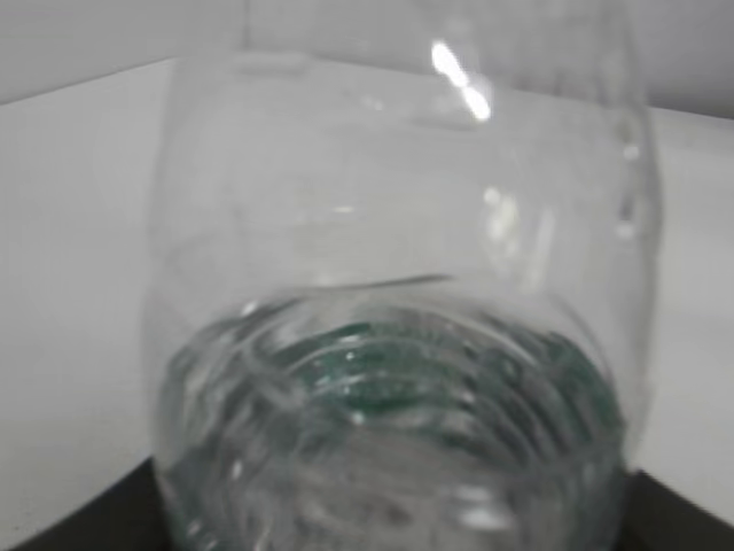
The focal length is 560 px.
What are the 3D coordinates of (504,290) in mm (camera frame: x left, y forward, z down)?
(-73, 300, 18)

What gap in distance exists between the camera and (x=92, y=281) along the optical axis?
0.25m

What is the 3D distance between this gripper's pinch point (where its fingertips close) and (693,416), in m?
0.15

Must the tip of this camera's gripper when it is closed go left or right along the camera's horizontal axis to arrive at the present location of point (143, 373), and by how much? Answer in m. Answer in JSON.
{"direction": "left", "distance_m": 0.088}

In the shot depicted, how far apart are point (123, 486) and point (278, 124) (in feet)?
1.31

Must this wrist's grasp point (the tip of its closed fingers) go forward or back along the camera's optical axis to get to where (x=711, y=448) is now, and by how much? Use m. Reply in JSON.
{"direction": "forward", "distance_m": 0.082}

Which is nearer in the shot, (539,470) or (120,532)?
(120,532)

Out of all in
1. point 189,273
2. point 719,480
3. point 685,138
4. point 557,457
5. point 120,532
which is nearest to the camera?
point 120,532

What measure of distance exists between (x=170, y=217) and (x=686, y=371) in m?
0.28

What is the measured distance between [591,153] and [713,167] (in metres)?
0.09

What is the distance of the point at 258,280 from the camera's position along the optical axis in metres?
0.29

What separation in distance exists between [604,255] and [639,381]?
116mm

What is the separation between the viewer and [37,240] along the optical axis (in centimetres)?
27.5

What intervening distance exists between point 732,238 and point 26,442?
0.37 meters

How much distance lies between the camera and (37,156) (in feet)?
1.18

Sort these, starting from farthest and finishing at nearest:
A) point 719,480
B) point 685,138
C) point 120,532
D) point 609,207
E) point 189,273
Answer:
point 685,138 → point 609,207 → point 189,273 → point 719,480 → point 120,532

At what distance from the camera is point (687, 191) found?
0.40 m

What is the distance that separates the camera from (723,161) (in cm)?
45.7

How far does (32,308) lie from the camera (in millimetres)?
231

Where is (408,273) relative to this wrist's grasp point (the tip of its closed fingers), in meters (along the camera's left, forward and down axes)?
(-0.020, 0.189, -0.026)

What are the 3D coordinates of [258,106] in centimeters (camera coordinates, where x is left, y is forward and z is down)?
(9.0, 47.0, -12.5)

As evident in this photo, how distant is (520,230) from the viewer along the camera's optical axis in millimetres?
363

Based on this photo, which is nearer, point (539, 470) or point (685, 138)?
point (539, 470)

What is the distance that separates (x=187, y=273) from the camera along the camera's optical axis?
0.966ft

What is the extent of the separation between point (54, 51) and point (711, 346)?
0.52 metres

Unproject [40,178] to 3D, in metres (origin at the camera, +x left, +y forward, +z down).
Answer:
(0.191, 0.333, -0.046)
